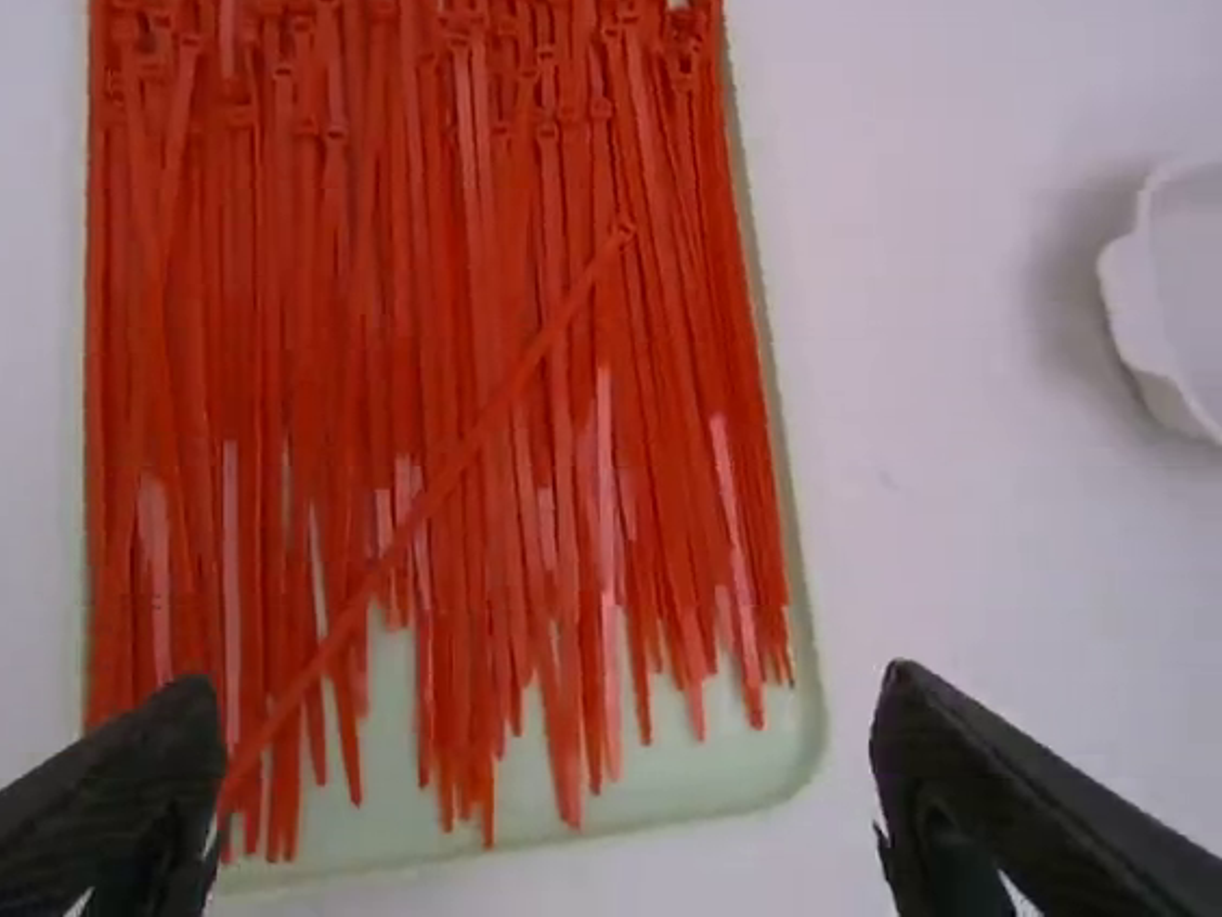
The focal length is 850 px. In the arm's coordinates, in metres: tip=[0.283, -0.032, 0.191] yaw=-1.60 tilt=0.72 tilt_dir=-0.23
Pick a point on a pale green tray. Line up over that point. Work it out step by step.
Pale green tray: pixel (703, 798)
Where the gripper would land: (446, 646)
Gap right in the image: about 0.098 m
Gap up in the image: about -0.056 m
Image right, in the arm's axes = (cos(yaw), sin(yaw)) = (cos(-1.60), sin(-1.60)) = (-0.029, -1.000)
Image up, in the arm's axes = (-sin(yaw), cos(yaw)) = (1.000, -0.029)
Move = gap right * image right + gap up * image up = 0.098 * (-0.029, -1.000) + (-0.056) * (1.000, -0.029) = (-0.059, -0.096) m
Target = tip + move = (0.283, -0.032) + (-0.059, -0.096) = (0.224, -0.128) m
Distance to move = sqrt((-0.059)^2 + (-0.096)^2) = 0.113 m
Lined up to begin with (within 0.02 m)? 0.113 >= 0.02, so no
